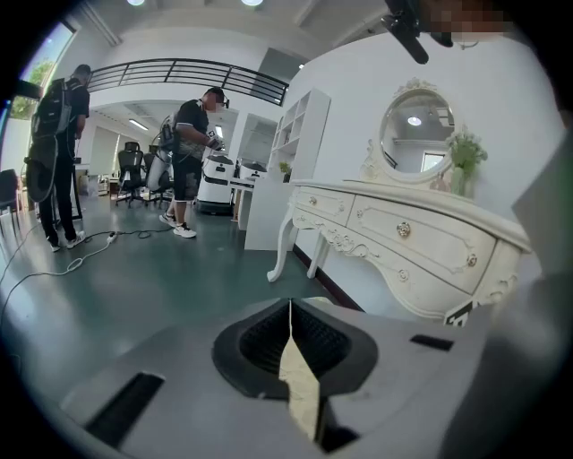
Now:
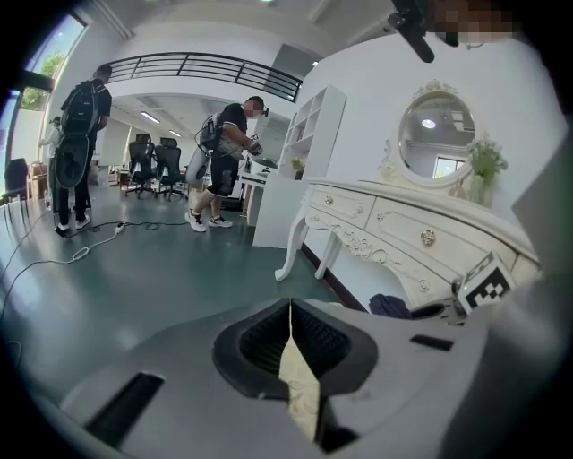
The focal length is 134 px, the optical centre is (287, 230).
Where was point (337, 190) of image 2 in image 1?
[320, 190]
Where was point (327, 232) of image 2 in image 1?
[315, 232]
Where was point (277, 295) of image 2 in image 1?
[273, 296]
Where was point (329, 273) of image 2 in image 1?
[321, 272]
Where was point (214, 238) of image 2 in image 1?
[206, 243]
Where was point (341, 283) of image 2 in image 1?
[333, 282]
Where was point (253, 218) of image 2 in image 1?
[244, 222]
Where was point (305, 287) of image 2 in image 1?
[298, 287]
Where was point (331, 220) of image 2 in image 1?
[316, 220]
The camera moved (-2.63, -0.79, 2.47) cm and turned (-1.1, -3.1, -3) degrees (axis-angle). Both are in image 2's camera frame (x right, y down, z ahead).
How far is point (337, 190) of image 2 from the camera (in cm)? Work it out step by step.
Match in image 1: (320, 190)
Lens distortion: small
Without the rotation = (320, 190) rotated by (1.1, 3.1, 3) degrees = (330, 189)
Disparity in x = 330 − 337 = -7 px, too small to triangulate
Estimated depth ≈ 54.4 cm
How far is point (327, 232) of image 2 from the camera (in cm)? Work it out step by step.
Match in image 1: (315, 232)
Lens distortion: small
Without the rotation = (315, 232) rotated by (1.1, 3.1, 3) degrees = (323, 231)
Disparity in x = 323 − 327 = -4 px, too small to triangulate
Estimated depth ≈ 127.0 cm
